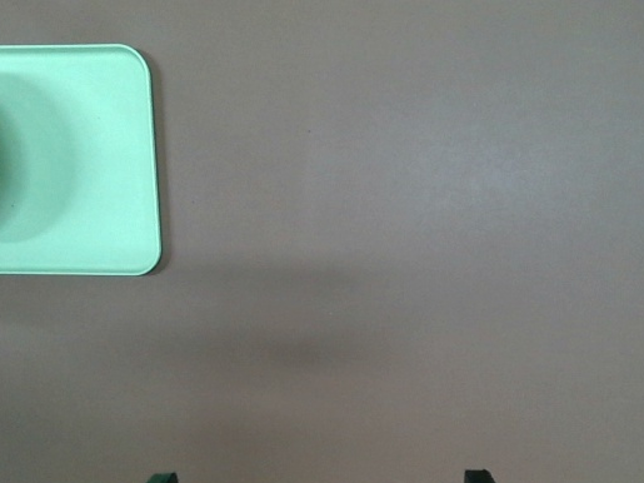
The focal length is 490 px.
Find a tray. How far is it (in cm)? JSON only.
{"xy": [71, 207], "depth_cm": 59.1}
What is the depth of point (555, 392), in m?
0.592
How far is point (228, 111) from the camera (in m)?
0.560
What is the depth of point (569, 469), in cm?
60.9
